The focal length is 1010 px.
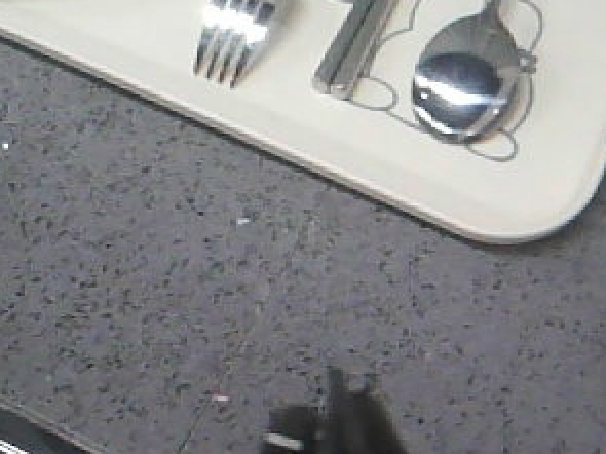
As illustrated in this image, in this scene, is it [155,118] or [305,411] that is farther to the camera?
[155,118]

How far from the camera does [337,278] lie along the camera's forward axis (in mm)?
330

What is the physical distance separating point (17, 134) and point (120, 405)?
107 mm

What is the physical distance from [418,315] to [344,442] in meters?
0.225

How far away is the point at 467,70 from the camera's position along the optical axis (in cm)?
35.7

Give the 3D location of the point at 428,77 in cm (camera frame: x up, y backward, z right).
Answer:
(5.3, -35.8, 4.5)

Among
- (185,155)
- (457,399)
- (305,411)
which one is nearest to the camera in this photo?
(305,411)

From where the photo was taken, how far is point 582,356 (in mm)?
316

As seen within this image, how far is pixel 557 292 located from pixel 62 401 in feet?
0.523

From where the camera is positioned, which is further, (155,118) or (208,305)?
(155,118)

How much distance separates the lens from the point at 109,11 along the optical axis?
0.377 m

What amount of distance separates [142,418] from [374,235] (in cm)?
9.5

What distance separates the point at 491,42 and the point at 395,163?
5.9cm

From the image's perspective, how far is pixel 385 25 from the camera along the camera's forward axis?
375 mm

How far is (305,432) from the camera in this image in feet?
0.343

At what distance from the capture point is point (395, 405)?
310 mm

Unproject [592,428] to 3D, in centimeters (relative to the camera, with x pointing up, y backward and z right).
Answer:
(-6.0, -30.6, 8.7)

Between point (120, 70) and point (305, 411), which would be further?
point (120, 70)

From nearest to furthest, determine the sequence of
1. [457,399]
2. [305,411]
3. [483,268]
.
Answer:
[305,411] < [457,399] < [483,268]

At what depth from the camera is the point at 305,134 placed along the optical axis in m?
0.352

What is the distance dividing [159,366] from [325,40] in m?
0.136

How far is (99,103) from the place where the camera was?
362 millimetres

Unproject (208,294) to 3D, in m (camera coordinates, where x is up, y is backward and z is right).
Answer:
(-0.022, -0.328, -0.031)
